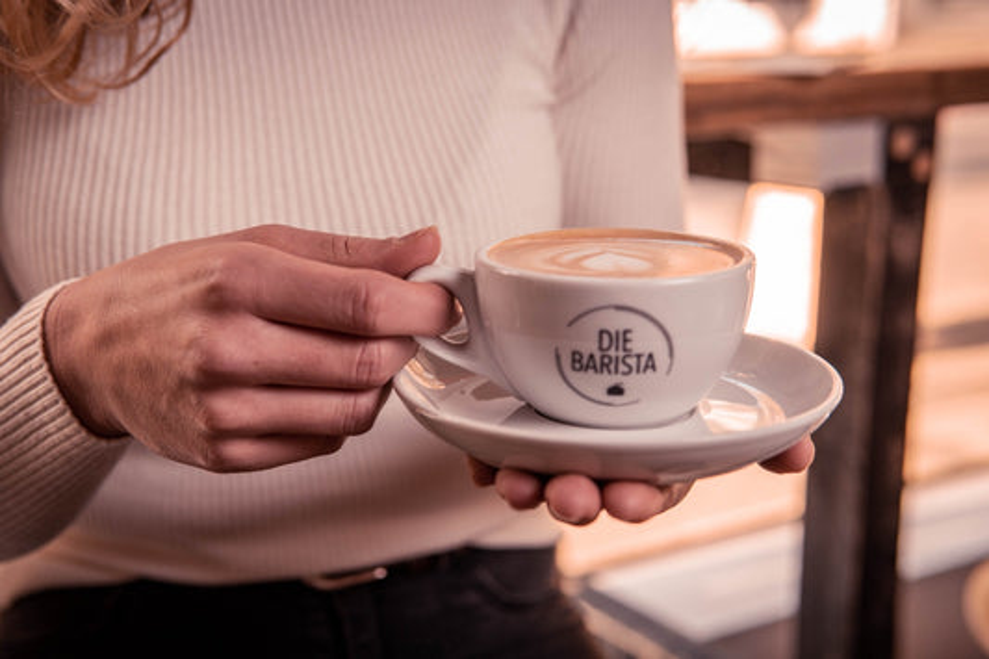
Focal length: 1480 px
how long the white ceramic cup is in cm? Return JSON.
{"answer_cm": 11.6}
Can you tell how far the white ceramic cup is from the camera in cm? Return JSON.
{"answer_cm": 50.6}
